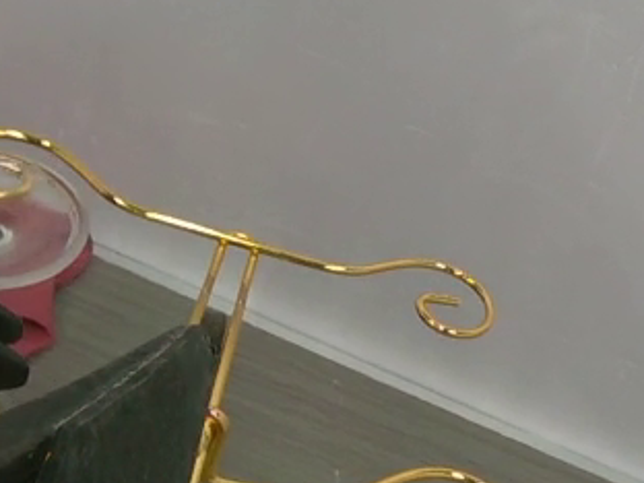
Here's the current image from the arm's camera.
[request] how much further is point (535, 465) than point (564, 79) from the cam
[reply] 5.7 inches
[request] From where this photo was taken, how far away is point (543, 166)?
[reply] 21.8 inches
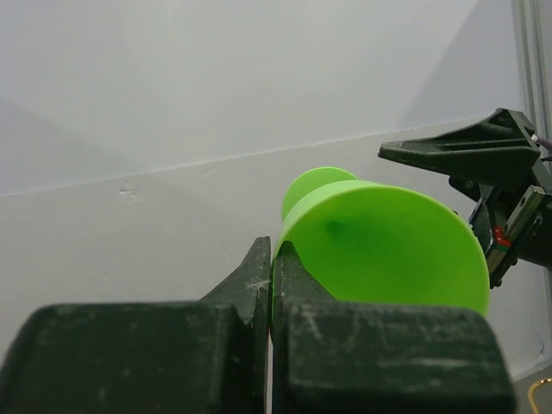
[request] how much further is point (172, 281) than point (408, 372) from the cam
[reply] 20.3 inches
[request] From where this photo was taken, how far away is point (272, 110)?
[reply] 22.9 inches
